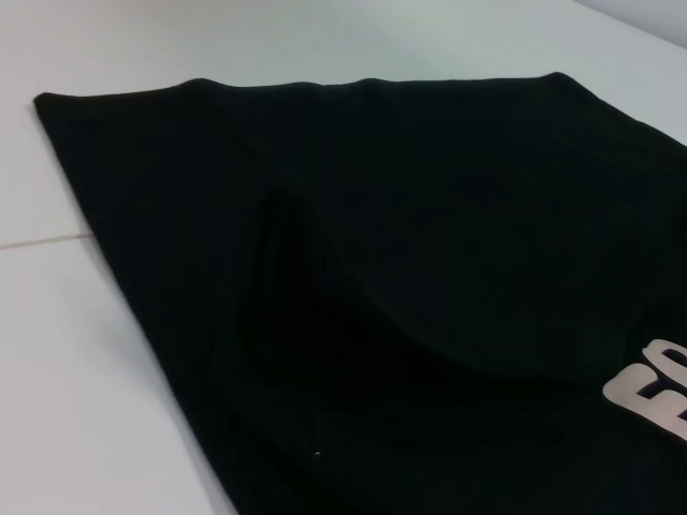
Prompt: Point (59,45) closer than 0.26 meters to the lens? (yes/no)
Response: No.

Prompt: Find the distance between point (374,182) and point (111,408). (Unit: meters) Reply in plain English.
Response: The estimated distance from point (111,408) to point (374,182) is 0.246 meters.

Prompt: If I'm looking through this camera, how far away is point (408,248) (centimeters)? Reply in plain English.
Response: In camera coordinates, point (408,248) has a depth of 38.7 centimeters.

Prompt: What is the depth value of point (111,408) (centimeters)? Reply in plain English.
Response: The camera is separated from point (111,408) by 25.7 centimeters.

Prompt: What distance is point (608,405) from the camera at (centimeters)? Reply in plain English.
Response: Measured from the camera, point (608,405) is 30.7 centimeters away.

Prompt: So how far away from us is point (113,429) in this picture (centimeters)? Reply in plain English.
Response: The estimated depth of point (113,429) from the camera is 24.9 centimeters.

